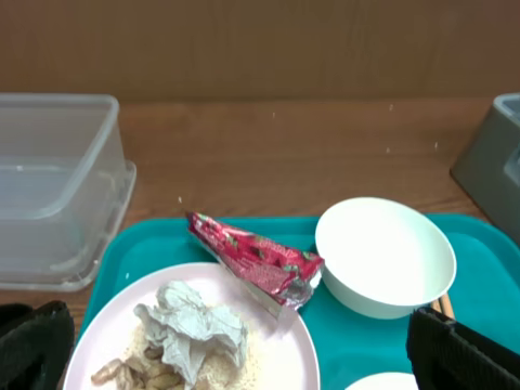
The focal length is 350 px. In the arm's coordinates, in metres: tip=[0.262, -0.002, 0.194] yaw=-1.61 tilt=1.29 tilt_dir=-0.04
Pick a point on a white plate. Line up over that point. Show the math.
White plate: at (289, 372)
Going straight down, the gripper lands: below the picture
Offset right in the picture ≈ 0.041 m
Offset up in the picture ≈ 0.061 m
Picture right, in the arm's axes = (cos(yaw), sin(yaw)) = (cos(-1.61), sin(-1.61)) = (-0.039, -0.999)
Picture up, in the arm's axes = (-sin(yaw), cos(yaw)) = (0.999, -0.039)
Move = offset right · picture right + offset up · picture up = 0.041 · (-0.039, -0.999) + 0.061 · (0.999, -0.039) = (0.059, -0.043) m
Target = tip + move = (0.262, -0.002) + (0.059, -0.043) = (0.321, -0.045) m
Length of the move = √(0.059² + (-0.043)²) = 0.073 m
Lined up already (within 0.02 m)? 0.073 ≥ 0.02, so no
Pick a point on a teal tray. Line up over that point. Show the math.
Teal tray: at (508, 308)
Going straight down, the gripper lands: below the picture
Offset right in the picture ≈ 0.244 m
Offset up in the picture ≈ 0.118 m
Picture right, in the arm's axes = (cos(yaw), sin(yaw)) = (cos(-1.61), sin(-1.61)) = (-0.039, -0.999)
Picture up, in the arm's axes = (-sin(yaw), cos(yaw)) = (0.999, -0.039)
Move = offset right · picture right + offset up · picture up = 0.244 · (-0.039, -0.999) + 0.118 · (0.999, -0.039) = (0.108, -0.248) m
Target = tip + move = (0.262, -0.002) + (0.108, -0.248) = (0.370, -0.250) m
Length of the move = √(0.108² + (-0.248)²) = 0.270 m
Lined up already (within 0.02 m)? 0.270 ≥ 0.02, so no
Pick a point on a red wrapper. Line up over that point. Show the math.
Red wrapper: at (280, 269)
Going straight down, the gripper lands: below the picture
Offset right in the picture ≈ 0.033 m
Offset up in the picture ≈ 0.122 m
Picture right, in the arm's axes = (cos(yaw), sin(yaw)) = (cos(-1.61), sin(-1.61)) = (-0.039, -0.999)
Picture up, in the arm's axes = (-sin(yaw), cos(yaw)) = (0.999, -0.039)
Move = offset right · picture right + offset up · picture up = 0.033 · (-0.039, -0.999) + 0.122 · (0.999, -0.039) = (0.121, -0.038) m
Target = tip + move = (0.262, -0.002) + (0.121, -0.038) = (0.383, -0.040) m
Length of the move = √(0.121² + (-0.038)²) = 0.127 m
Lined up already (within 0.02 m)? 0.127 ≥ 0.02, so no
